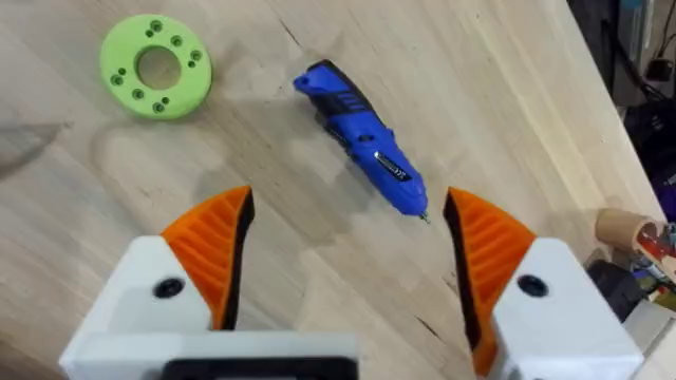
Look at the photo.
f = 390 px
Operator: distance camera the spot at [8, 103]
Robot: Estimated at 32.2 cm.
Operator: In this picture, how far from the camera is the spot at [523, 306]?
Robot: About 11.1 cm.
Operator: I need to know: is the spot at [262, 262] over 100 cm from the camera? (yes/no)
Robot: no
Operator: Estimate the camera's range to the spot at [357, 262].
Robot: Looks like 50.6 cm.
Operator: What's the range from the camera to the spot at [31, 147]?
Robot: Looks like 33.5 cm.
